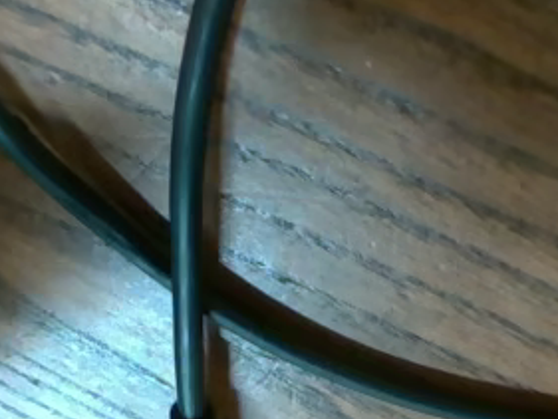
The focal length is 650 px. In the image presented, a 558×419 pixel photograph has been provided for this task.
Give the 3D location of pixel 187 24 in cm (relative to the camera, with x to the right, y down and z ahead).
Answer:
(-1.0, -2.1, 7.3)

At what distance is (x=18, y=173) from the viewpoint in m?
0.084

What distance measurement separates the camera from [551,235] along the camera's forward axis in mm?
81

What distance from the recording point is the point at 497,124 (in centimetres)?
7.5

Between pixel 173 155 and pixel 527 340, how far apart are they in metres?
0.052

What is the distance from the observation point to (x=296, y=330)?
3.58 inches

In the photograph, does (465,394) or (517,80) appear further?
(465,394)

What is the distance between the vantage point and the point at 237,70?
75 millimetres

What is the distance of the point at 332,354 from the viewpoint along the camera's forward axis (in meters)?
0.092

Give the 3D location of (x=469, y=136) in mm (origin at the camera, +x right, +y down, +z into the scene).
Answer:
(21, -8, 76)

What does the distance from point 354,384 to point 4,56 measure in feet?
0.213

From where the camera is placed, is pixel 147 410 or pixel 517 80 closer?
pixel 517 80

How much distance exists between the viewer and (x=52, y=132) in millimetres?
81

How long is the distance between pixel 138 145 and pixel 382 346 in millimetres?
43

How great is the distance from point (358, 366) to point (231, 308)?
0.020 meters

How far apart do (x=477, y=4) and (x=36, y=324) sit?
0.243 feet

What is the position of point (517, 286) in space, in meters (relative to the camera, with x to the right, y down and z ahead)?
(0.030, 0.010, 0.085)

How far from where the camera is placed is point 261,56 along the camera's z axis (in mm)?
74

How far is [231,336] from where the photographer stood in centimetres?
9.3

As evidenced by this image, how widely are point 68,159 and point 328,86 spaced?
3.4 cm
